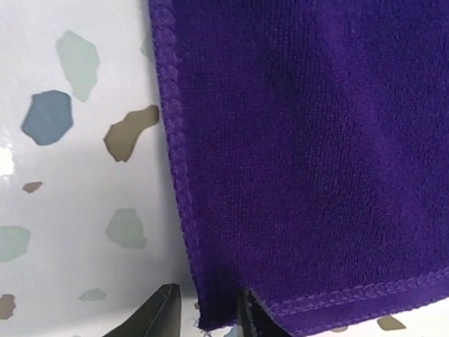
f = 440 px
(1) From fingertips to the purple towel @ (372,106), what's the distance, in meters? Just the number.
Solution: 0.082
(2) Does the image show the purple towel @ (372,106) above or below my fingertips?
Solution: above
